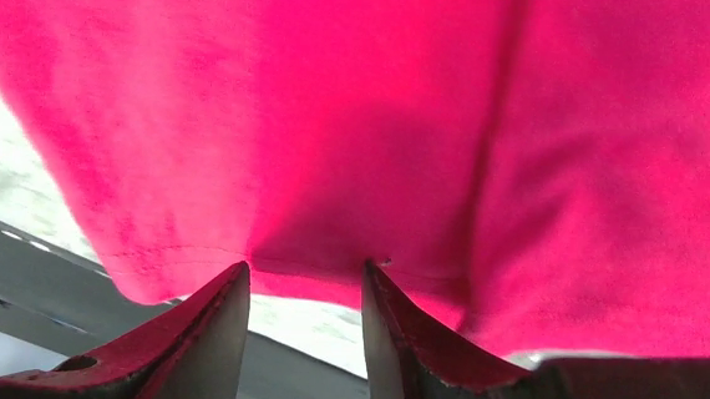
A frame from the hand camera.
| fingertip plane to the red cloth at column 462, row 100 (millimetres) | 15 |
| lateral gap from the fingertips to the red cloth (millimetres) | right 39 |
